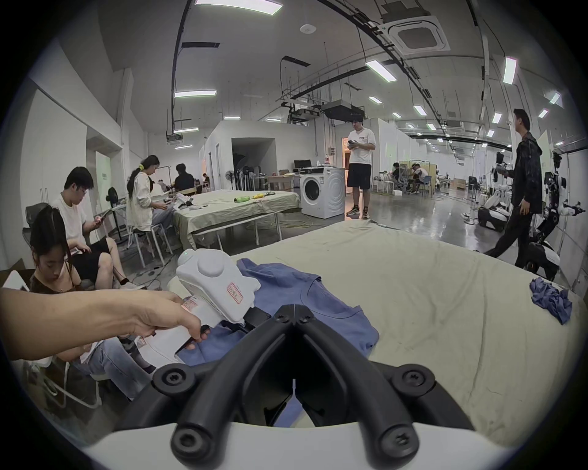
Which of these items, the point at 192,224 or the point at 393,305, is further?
the point at 192,224

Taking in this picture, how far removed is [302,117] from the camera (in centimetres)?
656.3

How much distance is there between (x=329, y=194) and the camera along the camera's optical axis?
272.0 cm

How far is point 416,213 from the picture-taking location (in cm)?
314.0

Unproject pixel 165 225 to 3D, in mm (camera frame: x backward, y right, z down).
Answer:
(-1666, -1481, -113)

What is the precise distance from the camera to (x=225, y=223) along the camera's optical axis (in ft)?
4.217

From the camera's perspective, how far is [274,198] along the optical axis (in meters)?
1.615

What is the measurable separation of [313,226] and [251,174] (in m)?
4.640

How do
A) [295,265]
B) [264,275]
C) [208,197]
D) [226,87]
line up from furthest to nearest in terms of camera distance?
[226,87] > [208,197] > [295,265] > [264,275]

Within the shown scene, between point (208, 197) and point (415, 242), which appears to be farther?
point (208, 197)

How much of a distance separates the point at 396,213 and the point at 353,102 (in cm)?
664.2

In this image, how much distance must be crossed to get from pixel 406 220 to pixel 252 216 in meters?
2.654

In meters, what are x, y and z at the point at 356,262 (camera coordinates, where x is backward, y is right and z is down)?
(-0.620, 0.235, 0.101)

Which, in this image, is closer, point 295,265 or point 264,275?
point 264,275

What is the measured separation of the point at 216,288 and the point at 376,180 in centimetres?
717.7

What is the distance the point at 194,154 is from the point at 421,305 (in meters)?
10.850

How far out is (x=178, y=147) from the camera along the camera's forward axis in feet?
24.317

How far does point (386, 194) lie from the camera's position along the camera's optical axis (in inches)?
219.50

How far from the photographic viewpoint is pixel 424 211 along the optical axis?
10.732 ft

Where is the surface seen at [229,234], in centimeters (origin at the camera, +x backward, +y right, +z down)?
(-238.7, -92.6, -0.8)

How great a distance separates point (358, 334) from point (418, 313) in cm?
18.6

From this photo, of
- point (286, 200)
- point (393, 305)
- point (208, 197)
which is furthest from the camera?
point (208, 197)

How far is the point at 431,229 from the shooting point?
2223 millimetres
